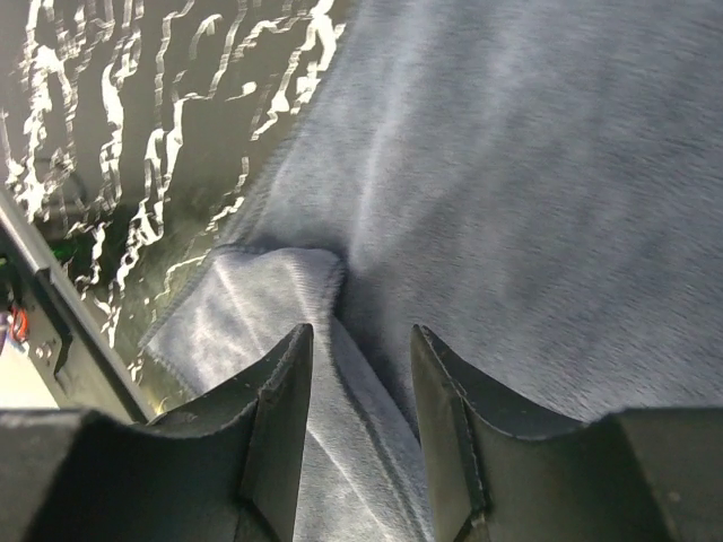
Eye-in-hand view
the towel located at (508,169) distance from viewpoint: 15.1 cm
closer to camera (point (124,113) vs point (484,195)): Point (484,195)
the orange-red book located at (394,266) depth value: Can't see any orange-red book
